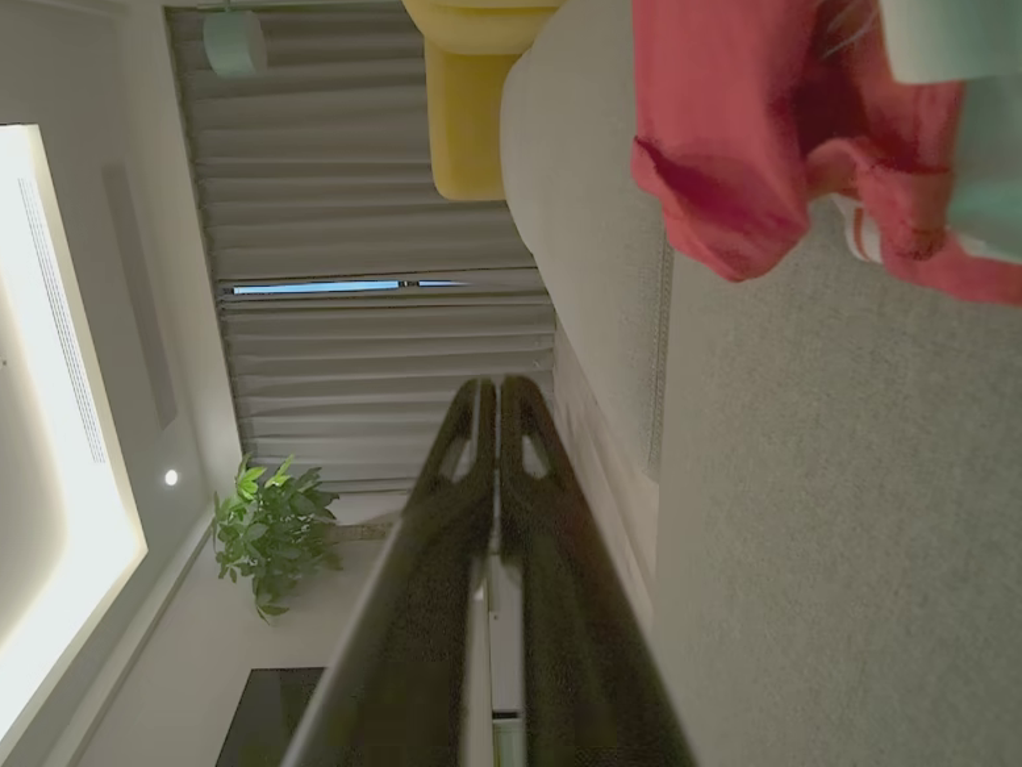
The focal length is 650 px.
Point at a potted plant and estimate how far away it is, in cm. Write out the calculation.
Pixel: (271, 519)
Edge pixels: (273, 472), (281, 614)
Size in pixels = √((281 − 273)² + (614 − 472)²) = 142 px
Physical size ≈ 74.2 cm
Distance = focal length × physical size / size in pixels = 650 × 74.2 / 142 = 339.6 cm
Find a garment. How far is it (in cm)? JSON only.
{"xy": [780, 120], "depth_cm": 14.0}
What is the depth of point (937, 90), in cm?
11.2
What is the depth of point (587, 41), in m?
0.730
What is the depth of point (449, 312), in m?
3.883
